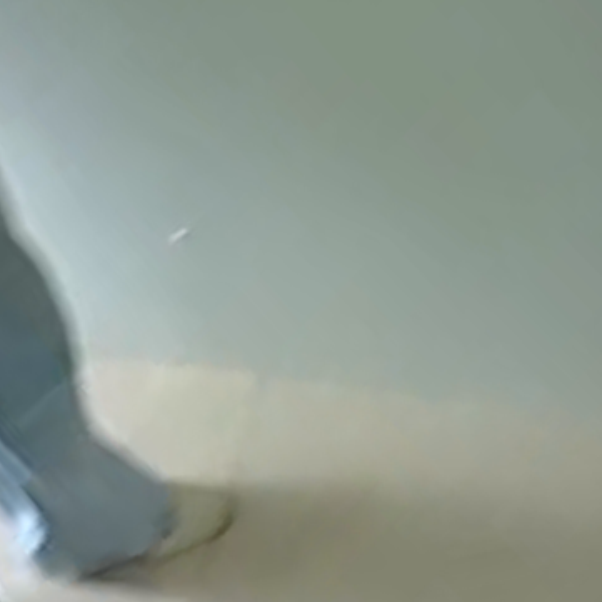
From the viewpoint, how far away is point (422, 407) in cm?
164.2

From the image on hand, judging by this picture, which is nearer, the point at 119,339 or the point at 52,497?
the point at 52,497

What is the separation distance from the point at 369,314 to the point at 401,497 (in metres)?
0.28

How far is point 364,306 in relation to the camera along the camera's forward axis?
1.57 m

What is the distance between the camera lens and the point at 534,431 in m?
1.60

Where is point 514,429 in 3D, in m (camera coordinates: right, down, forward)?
(0.269, 0.162, 1.609)

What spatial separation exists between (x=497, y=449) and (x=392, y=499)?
16.6cm

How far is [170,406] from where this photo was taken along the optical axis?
5.607ft

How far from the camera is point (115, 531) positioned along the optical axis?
151.2 centimetres

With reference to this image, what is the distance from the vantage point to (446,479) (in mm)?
1677

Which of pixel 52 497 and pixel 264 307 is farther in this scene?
pixel 264 307

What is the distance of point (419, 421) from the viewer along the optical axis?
165.4 cm

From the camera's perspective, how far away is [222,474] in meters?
1.74

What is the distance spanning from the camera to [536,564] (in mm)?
1681

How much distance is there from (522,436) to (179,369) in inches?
17.75

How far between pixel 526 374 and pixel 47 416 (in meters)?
0.57

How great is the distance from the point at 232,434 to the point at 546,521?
423mm

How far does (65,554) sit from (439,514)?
1.551 ft

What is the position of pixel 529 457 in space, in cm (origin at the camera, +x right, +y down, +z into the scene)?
(29.0, 19.8, 161.9)

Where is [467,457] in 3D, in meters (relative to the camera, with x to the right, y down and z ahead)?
(0.215, 0.201, 1.651)
